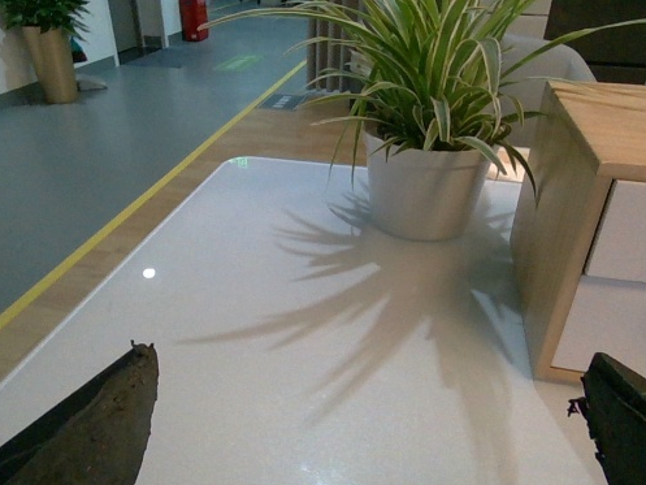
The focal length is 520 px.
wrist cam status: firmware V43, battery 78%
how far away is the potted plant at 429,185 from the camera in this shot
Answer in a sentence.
From the viewpoint of this photo, the potted plant at 429,185 is 63.0 cm away.

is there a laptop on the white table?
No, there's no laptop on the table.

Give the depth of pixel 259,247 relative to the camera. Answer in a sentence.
The depth of pixel 259,247 is 67.1 cm.

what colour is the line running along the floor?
The line on the floor is yellow.

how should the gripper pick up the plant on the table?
Grip the pot rather than the leaves, and keep it upright so the soil doesn't spill.

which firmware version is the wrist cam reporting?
V43

